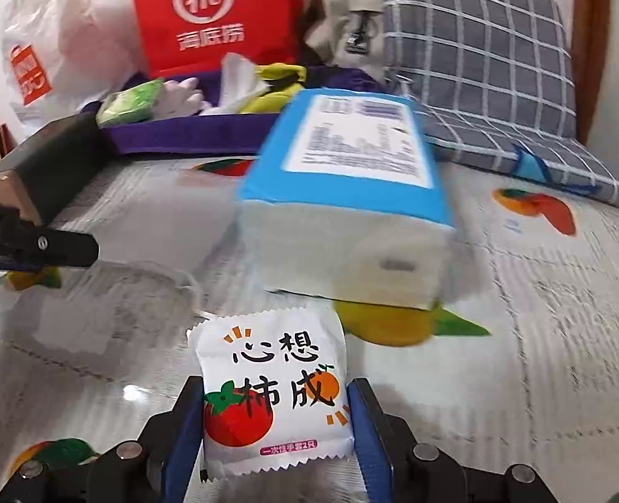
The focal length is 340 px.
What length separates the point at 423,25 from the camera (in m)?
0.312

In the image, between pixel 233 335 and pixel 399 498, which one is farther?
pixel 233 335

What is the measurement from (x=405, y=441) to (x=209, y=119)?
275 millimetres

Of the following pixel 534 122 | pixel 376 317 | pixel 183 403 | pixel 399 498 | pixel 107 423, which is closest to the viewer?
pixel 399 498

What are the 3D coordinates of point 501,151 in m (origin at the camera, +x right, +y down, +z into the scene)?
(0.167, -0.091, 0.255)

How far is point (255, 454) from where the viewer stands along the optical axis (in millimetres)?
91

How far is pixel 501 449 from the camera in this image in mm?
105

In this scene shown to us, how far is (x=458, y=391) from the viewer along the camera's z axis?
12.6 centimetres

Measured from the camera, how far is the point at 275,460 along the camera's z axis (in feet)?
0.298

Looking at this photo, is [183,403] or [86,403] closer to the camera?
[183,403]

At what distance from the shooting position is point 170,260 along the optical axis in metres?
0.187

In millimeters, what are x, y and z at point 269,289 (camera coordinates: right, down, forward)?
(-19, 18, 164)

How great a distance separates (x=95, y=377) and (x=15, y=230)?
0.256 ft

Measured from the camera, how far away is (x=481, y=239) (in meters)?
0.201

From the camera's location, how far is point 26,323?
152 millimetres

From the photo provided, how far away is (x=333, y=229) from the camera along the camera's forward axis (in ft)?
0.440

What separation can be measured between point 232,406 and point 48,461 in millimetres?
99

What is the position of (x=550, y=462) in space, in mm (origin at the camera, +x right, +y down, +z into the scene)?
(106, 83, 97)

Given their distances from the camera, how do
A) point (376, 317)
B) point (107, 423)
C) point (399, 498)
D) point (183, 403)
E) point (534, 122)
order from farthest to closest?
point (534, 122) → point (376, 317) → point (107, 423) → point (183, 403) → point (399, 498)

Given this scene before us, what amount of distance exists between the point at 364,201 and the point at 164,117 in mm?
303

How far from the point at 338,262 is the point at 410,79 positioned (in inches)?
11.82

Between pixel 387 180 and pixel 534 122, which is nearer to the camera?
pixel 387 180

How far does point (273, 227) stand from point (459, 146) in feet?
0.662
